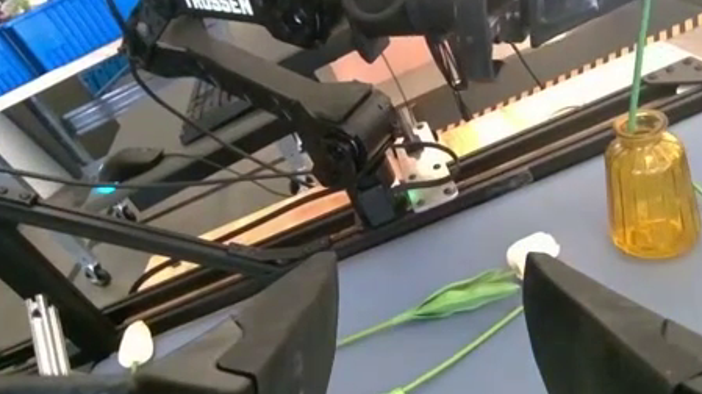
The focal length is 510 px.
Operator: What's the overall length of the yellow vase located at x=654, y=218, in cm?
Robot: 11.3
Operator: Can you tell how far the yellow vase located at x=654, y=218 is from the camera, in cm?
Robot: 37.6
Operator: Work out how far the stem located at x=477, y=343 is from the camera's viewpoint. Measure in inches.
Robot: 15.6
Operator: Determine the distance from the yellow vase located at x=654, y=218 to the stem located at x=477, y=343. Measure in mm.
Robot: 162
